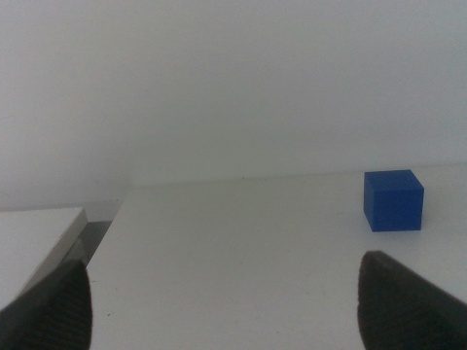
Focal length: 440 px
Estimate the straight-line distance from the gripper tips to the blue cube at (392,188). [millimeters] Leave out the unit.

395

